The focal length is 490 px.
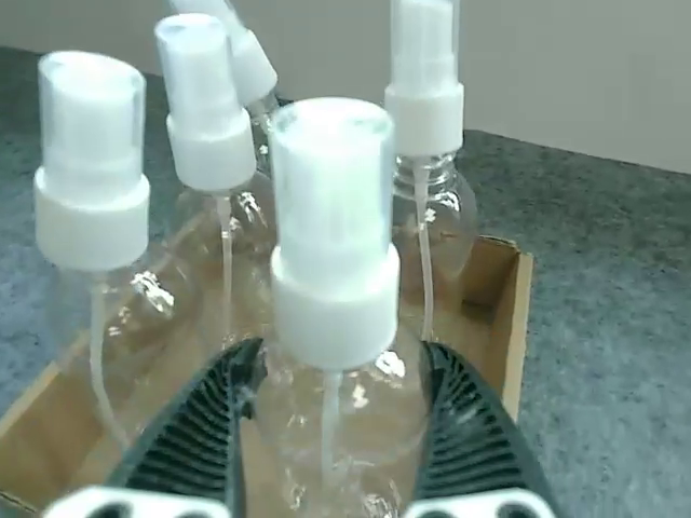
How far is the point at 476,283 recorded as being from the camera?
225 millimetres

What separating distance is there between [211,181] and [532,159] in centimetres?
25.6

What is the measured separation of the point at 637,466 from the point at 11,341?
0.27 meters

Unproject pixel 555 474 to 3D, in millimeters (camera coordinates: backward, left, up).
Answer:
(-182, -74, -80)

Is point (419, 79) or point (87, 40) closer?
point (419, 79)

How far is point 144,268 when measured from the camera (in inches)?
4.78

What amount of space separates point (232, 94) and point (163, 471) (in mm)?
91

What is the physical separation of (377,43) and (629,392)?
0.870 ft

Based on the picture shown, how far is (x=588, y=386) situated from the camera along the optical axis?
0.21 metres

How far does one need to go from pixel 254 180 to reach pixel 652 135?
28.2cm

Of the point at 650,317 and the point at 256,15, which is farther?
the point at 256,15

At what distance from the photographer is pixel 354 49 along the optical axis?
34.8 cm

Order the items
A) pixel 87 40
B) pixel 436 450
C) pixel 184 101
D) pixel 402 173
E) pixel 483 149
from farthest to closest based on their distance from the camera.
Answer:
pixel 87 40 > pixel 483 149 > pixel 402 173 > pixel 184 101 > pixel 436 450

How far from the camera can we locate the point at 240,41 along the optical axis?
0.15m

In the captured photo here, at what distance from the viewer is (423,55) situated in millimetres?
127

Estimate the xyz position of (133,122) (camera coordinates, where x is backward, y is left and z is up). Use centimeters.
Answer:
(-9.7, 4.5, 2.7)

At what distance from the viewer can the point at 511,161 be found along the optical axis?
33.0cm

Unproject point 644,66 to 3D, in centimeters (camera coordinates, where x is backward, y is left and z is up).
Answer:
(-29.0, -17.0, 11.5)

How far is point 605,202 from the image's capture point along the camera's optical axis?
29.8cm

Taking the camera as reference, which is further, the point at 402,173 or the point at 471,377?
the point at 402,173

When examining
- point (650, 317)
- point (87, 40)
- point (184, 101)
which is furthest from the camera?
point (87, 40)

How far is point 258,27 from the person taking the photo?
36.3 cm

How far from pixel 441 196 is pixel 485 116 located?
0.22 m
